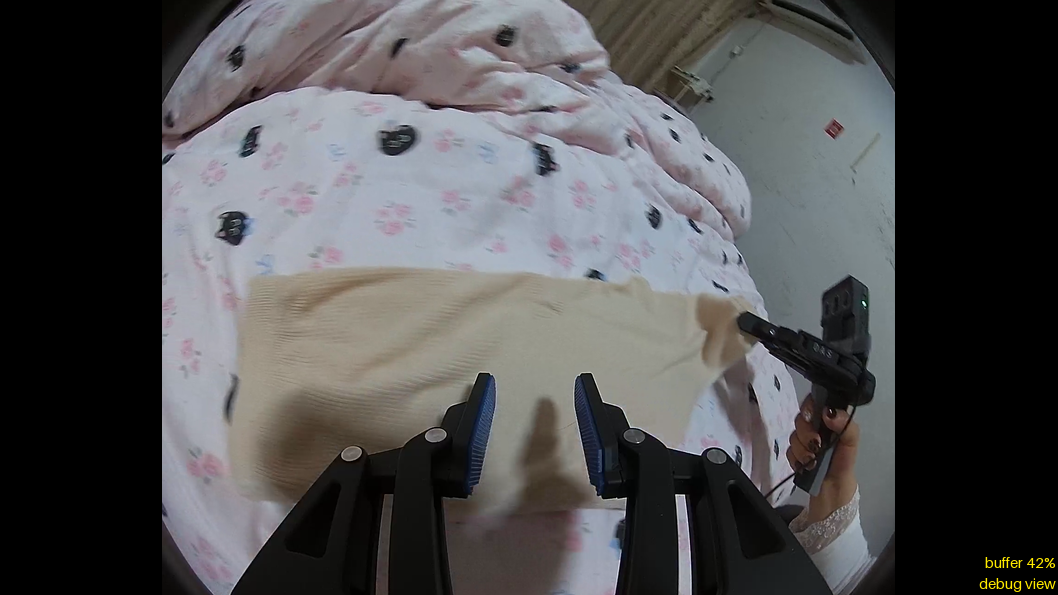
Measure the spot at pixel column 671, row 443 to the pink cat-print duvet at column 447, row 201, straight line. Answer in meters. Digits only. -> 0.237
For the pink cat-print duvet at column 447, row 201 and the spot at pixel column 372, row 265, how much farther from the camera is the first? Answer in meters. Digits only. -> 0.042
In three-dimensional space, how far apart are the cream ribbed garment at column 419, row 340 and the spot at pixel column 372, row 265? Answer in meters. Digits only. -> 0.056
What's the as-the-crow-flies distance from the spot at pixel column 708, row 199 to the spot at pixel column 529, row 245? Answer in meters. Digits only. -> 0.479
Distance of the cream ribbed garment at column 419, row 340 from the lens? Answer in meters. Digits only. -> 0.131
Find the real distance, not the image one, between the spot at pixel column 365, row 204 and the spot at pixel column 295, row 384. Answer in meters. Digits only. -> 0.119
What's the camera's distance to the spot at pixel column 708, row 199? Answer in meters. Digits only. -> 0.475
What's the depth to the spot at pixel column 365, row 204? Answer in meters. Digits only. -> 0.156
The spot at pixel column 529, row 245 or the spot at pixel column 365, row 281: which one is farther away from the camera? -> spot at pixel column 529, row 245
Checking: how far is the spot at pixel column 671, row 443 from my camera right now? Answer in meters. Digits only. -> 0.166
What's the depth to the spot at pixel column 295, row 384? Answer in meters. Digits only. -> 0.088
